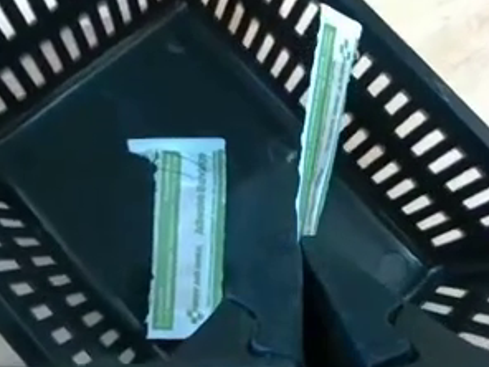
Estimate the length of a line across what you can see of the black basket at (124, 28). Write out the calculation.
Real size ~ 11.3 cm
Opposite edges: (22, 356), (375, 15)
Size in pixels = sqrt((375 - 22)**2 + (356 - 15)**2) = 491 px
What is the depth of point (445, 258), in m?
0.170
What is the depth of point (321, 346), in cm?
8.3
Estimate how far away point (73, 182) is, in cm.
16.5
